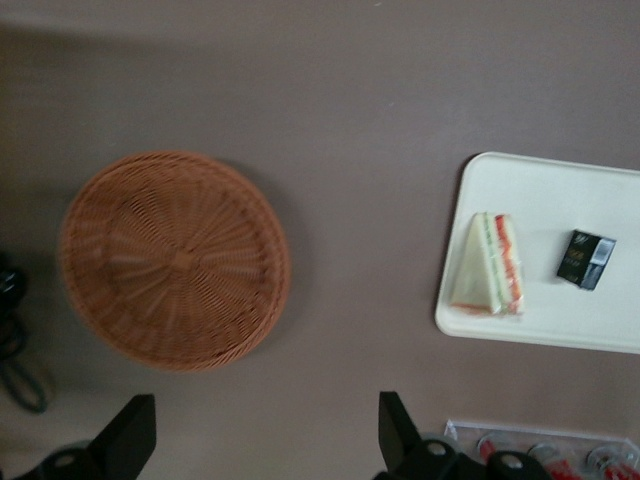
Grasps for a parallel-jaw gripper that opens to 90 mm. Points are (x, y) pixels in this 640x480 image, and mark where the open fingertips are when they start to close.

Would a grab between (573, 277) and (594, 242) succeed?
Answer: No

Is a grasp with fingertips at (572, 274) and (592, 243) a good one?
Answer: No

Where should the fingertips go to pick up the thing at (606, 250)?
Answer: [[567, 288], [599, 230]]

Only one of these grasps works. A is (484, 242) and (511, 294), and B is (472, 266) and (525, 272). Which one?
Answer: B

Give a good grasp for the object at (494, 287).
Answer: [[475, 270], [521, 267]]

